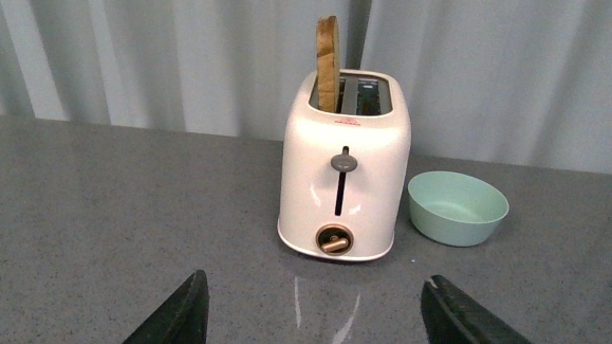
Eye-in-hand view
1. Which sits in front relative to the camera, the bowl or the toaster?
I'd say the toaster.
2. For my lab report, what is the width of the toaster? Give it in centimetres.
My estimate is 12.0 cm.
